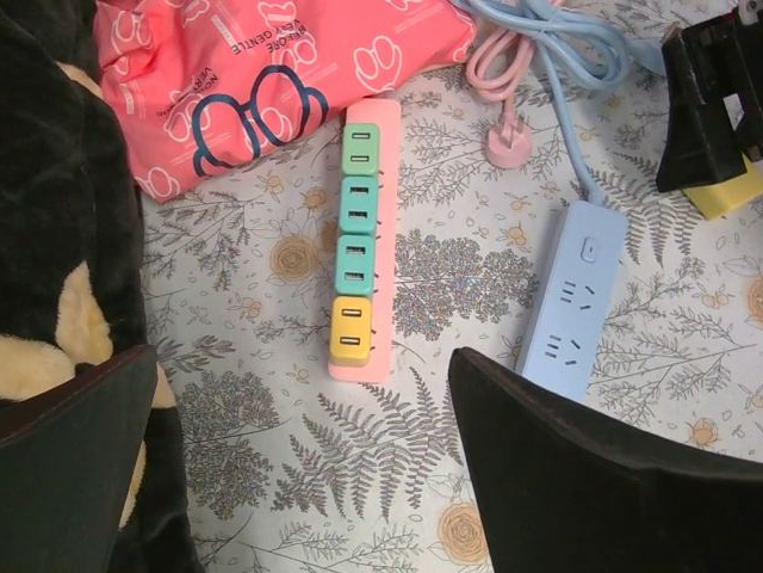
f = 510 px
**Please say whether the flowered table cover at column 332, row 492 appears left or right of the yellow plug at column 720, row 197 in the photo.**
left

**The pink power strip at column 373, row 110 is fixed in place; which horizontal direction should the yellow plug at column 720, row 197 be shifted to reach it?**
left

**is the flowered table cover at column 332, row 492 down or up from the pink power strip at column 373, row 110 in the frame**
down

**In this photo, which way must the pink power strip at column 373, row 110 travel vertically to reach the yellow plug at column 720, row 197: up or down?**
down

